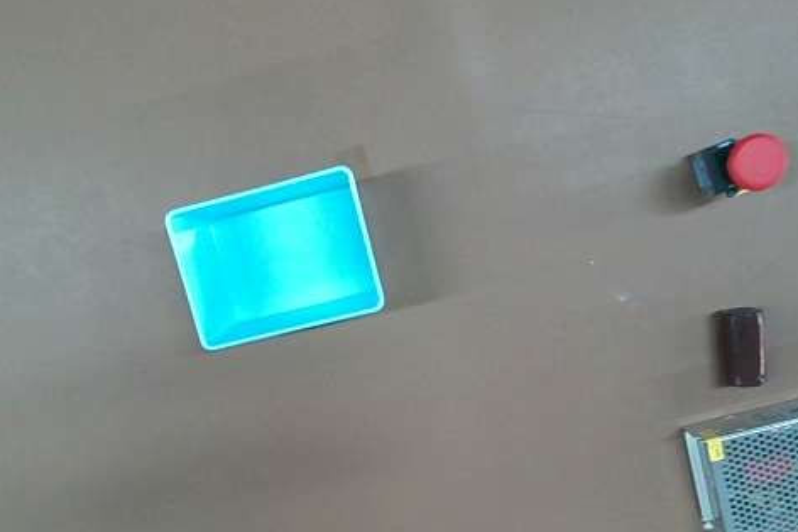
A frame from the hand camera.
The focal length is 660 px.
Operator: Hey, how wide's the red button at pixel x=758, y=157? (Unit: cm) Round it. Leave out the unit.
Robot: 4
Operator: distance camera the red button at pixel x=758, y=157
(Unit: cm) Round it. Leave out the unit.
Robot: 44
